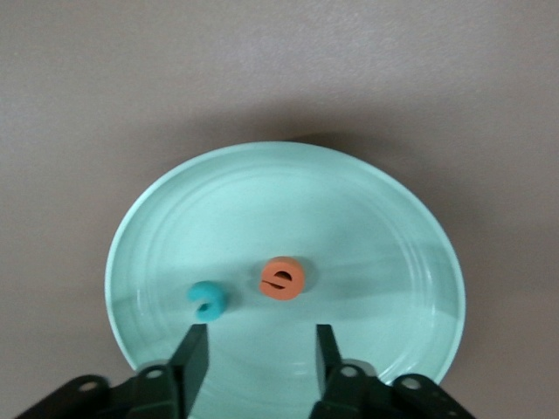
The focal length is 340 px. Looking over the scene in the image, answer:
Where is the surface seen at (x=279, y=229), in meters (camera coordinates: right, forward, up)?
(-0.001, 0.187, -0.009)

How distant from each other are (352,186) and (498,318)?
0.126 m

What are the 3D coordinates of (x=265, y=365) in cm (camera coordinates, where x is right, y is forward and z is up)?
(-1.1, 21.8, -9.8)

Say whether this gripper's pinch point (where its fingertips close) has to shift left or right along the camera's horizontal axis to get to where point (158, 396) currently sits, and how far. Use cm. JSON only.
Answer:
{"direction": "left", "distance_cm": 2.5}

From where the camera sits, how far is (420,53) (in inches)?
6.21

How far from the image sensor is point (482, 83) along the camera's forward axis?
16.0cm

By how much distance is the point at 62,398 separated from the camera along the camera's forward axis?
99 mm

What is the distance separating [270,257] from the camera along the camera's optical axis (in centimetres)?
19.4

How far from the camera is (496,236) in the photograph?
185mm

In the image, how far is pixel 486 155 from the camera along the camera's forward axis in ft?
0.560

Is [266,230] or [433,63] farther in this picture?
[266,230]

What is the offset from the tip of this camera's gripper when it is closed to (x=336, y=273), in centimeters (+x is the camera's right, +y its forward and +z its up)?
(4.1, 2.9, 2.8)

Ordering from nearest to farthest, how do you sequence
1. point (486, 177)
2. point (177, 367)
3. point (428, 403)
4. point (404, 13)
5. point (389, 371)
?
point (428, 403) → point (177, 367) → point (404, 13) → point (486, 177) → point (389, 371)

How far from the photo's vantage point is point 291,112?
17.1 cm

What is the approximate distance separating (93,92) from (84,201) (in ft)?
0.206

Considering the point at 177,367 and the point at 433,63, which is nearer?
the point at 177,367

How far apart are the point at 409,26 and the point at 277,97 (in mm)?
69

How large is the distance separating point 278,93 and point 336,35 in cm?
3.8

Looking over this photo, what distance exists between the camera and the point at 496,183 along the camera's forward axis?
0.175 m

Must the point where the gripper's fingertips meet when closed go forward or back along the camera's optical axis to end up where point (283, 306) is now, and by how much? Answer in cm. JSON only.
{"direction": "forward", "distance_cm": 3.9}

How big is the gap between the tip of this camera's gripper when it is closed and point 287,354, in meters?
0.058

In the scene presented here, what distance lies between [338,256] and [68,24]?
0.596 feet

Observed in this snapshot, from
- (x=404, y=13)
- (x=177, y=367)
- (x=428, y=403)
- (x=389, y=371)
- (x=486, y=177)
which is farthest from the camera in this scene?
(x=389, y=371)

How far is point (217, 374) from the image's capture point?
0.220 meters

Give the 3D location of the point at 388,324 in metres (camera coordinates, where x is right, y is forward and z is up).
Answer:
(0.063, 0.200, -0.066)

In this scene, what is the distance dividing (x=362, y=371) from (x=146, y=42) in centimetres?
17.5

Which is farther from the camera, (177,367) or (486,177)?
(486,177)
